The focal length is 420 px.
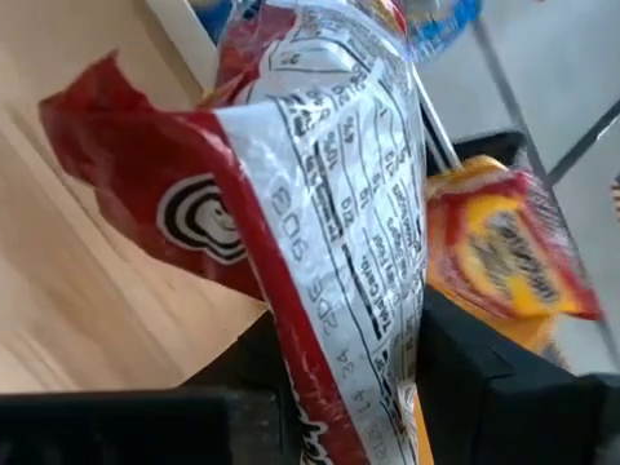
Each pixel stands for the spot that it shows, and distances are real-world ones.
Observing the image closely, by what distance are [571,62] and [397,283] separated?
7.753ft

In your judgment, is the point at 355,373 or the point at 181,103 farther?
the point at 181,103

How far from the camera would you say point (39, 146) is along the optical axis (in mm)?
227

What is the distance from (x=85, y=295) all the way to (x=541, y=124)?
6.634 ft

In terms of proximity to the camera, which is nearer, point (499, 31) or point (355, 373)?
point (355, 373)

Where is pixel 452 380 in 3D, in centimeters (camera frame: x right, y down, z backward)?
(2.4, 2.5, -6.9)

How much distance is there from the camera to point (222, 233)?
0.064m

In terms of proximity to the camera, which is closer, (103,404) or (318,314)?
(103,404)

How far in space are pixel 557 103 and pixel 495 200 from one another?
1.977 m

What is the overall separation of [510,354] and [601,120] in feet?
8.204

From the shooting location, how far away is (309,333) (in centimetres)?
6.2

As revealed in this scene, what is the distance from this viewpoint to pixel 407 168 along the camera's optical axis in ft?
0.249

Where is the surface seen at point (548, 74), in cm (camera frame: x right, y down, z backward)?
(106.9, -71.1, -184.3)

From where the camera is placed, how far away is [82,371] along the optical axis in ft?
0.773

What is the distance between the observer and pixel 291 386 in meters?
0.063

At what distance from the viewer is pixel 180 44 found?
248 mm

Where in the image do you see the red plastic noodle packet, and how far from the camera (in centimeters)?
(324, 246), 6.1 centimeters

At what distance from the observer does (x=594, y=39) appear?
202.6cm
